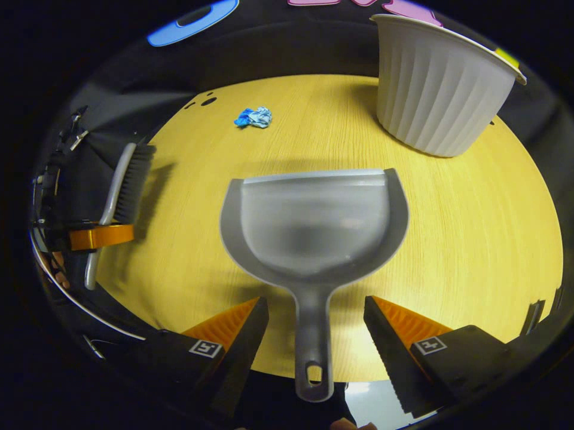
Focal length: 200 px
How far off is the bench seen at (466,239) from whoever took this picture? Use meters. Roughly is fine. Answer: 0.15 meters.
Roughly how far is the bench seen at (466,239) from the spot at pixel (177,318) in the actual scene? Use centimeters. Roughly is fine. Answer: 39 centimeters.
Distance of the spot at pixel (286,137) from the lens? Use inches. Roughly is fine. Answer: 12 inches.
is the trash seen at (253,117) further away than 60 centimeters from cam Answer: No.
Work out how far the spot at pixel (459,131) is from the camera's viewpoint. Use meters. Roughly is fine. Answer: 0.15 meters.
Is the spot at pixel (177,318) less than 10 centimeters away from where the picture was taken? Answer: No.
